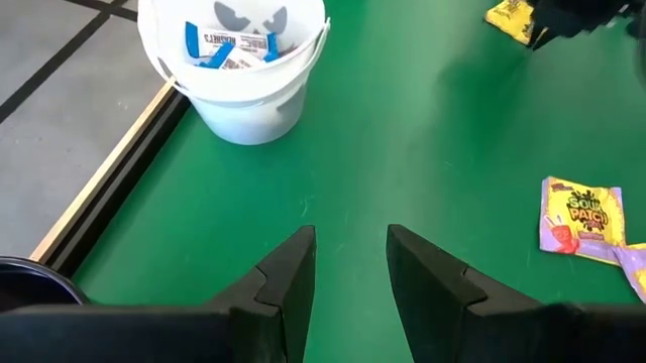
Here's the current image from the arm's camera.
The alignment correction needed for the black bucket @ (32, 285) in the gripper's own frame is 172 mm left and 59 mm down.
The horizontal and vertical correction to target the white bucket @ (247, 101) is 72 mm left and 29 mm up.
The depth of the black bucket @ (32, 285) is 179 mm.
The packet @ (581, 231) sits 298 mm from the gripper's fingertips.
